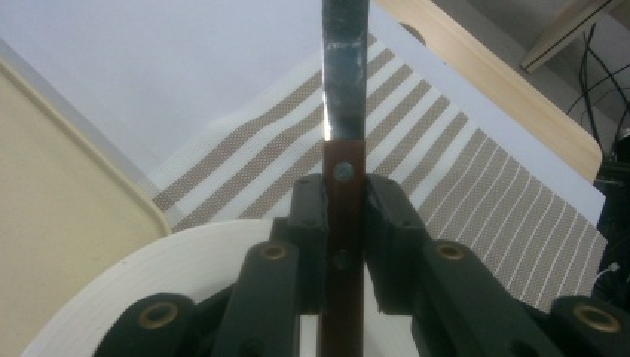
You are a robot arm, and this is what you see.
Is a knife in the frame? -> yes
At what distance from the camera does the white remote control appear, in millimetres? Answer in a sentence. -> This photo doesn't show any white remote control.
